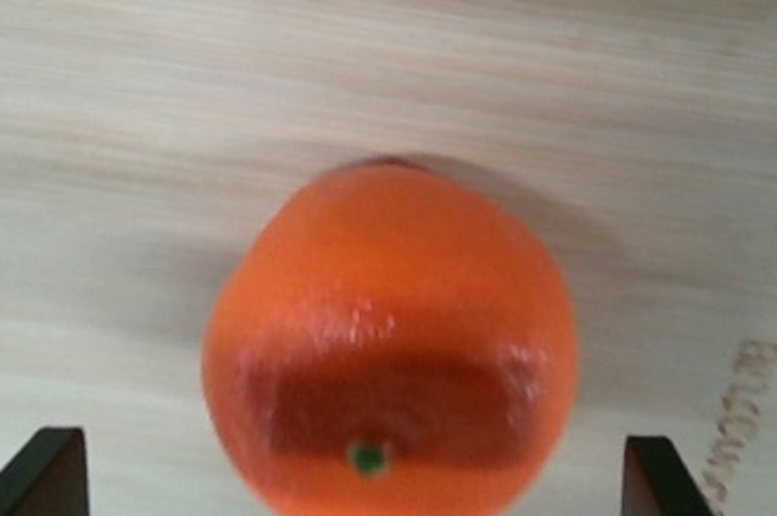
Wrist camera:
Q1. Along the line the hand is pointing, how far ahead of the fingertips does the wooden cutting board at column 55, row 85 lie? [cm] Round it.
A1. 4

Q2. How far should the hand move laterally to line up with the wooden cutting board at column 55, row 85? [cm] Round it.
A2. 7 left

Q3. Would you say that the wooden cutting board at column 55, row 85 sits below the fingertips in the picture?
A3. no

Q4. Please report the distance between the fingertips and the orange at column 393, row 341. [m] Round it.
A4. 0.03

